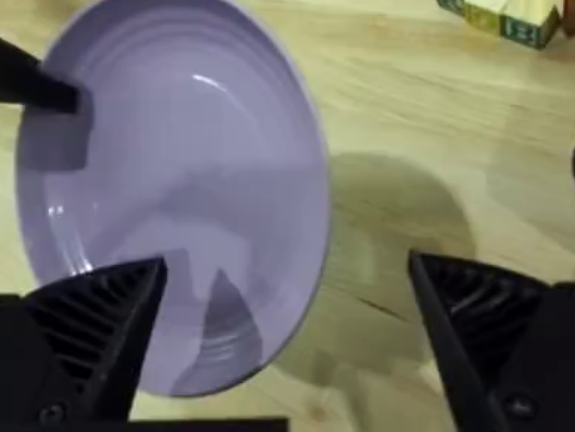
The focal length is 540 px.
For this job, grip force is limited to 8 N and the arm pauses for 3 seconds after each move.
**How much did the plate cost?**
Can't tell from the photo.

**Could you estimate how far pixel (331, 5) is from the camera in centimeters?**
Around 48.3 centimetres.

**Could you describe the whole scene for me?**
A shiny purple plate is tilted above a light wooden surface, with a black object touching its left edge. Two black ribbed gripper fingers reach in from the lower left and lower right. Part of some small coloured blocks shows at the top right.

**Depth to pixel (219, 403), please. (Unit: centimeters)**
Around 41.3 centimetres.

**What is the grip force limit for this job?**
8 N

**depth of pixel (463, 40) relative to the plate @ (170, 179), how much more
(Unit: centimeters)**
Around 18.2 centimetres.

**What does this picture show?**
It shows a purple plate over a pale wooden tabletop, seen between the black fingers of a gripper.

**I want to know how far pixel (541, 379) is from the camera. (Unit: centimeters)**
Around 12.3 centimetres.

